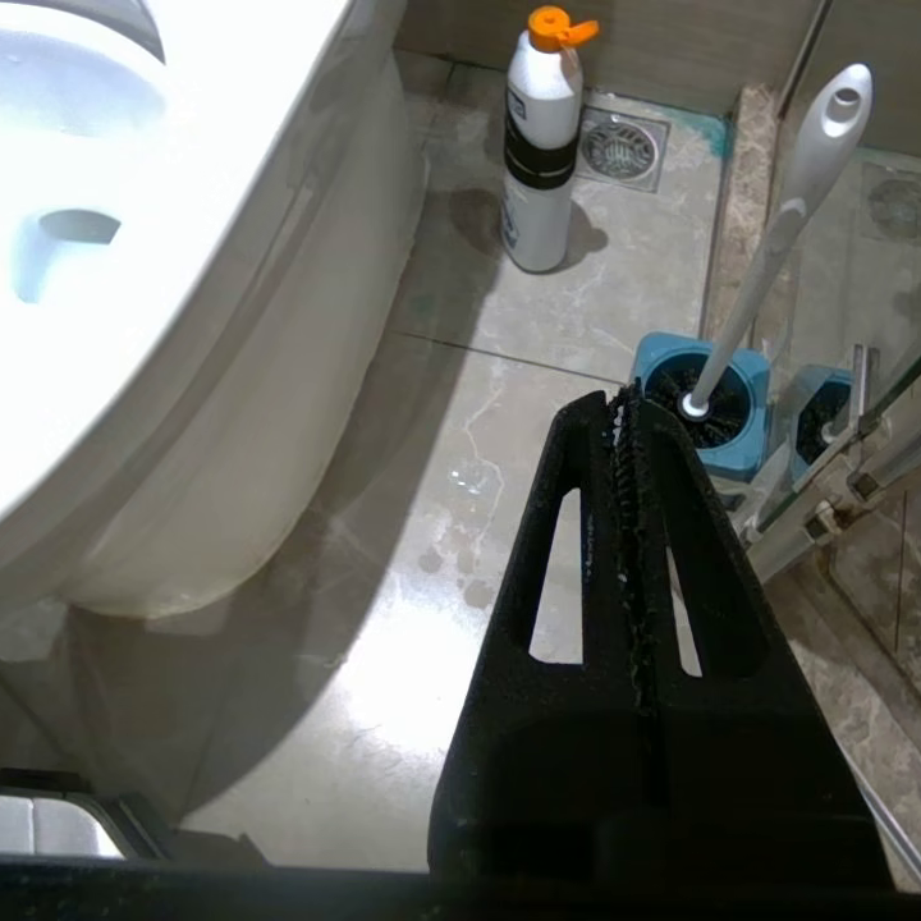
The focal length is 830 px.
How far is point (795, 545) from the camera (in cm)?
52.2
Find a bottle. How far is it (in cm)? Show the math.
Position in the image: (543, 78)
Opposite edges: (505, 133), (576, 144)
Apparent size = sqrt((576 - 505)^2 + (144 - 133)^2) = 72 px
True size ≈ 6.1 cm
Distance from the camera = focal length * true size / apparent size = 830 * 6.1 / 72 = 70.3 cm
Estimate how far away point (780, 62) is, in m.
0.861
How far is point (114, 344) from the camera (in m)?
0.340
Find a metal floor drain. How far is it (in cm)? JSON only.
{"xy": [622, 138], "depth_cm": 93.0}
